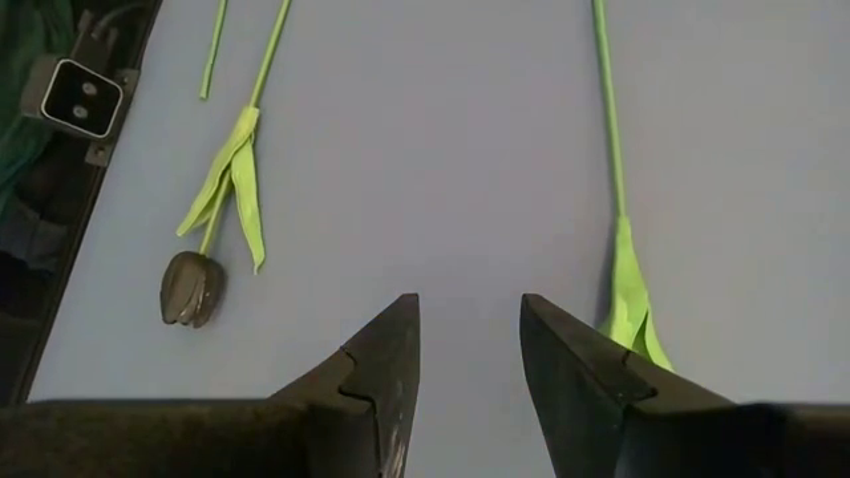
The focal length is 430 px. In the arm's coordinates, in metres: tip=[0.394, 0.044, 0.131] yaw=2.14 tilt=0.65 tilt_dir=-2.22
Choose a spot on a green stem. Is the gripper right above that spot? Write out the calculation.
Green stem: at (270, 48)
Spot straight below the gripper: (511, 331)
Gap right in the image ≈ -0.160 m
Gap up in the image ≈ 0.196 m
Image right, in the arm's axes = (cos(yaw), sin(yaw)) = (cos(2.14), sin(2.14)) = (-0.539, 0.842)
Image up, in the arm's axes = (-sin(yaw), cos(yaw)) = (-0.842, -0.539)
Move = gap right * image right + gap up * image up = -0.160 * (-0.539, 0.842) + 0.196 * (-0.842, -0.539) = (-0.079, -0.240) m
Goal = tip + move = (0.394, 0.044) + (-0.079, -0.240) = (0.315, -0.196) m
Length of the move = sqrt((-0.079)^2 + (-0.240)^2) = 0.253 m
Lined up (within 0.02 m)? 0.253 >= 0.02, so no
